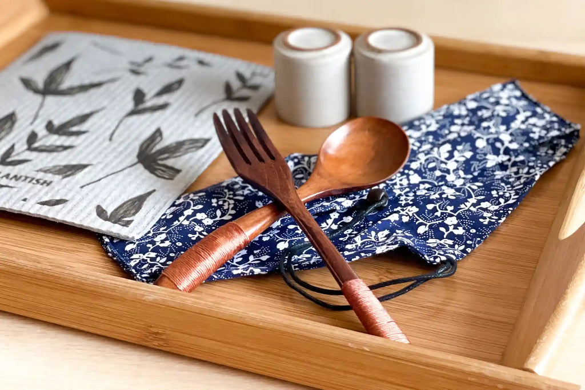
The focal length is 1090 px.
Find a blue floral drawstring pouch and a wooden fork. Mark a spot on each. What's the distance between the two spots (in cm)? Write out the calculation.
Blue floral drawstring pouch: at (416, 208), depth ≈ 63.2 cm
Wooden fork: at (284, 191), depth ≈ 62.3 cm
Difference across the image ≈ 7.7 cm
Depth difference = 63.2 - 62.3 = 0.9 cm
Distance = √(difference across the image² + depth difference²) = √(7.7² + 0.9²) = 7.8 cm
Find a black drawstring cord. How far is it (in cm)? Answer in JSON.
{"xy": [374, 206], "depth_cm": 62.6}
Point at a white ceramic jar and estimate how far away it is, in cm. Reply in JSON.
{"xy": [312, 76], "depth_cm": 72.3}
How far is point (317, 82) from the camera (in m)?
0.726
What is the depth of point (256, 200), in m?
0.651
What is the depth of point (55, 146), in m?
0.712
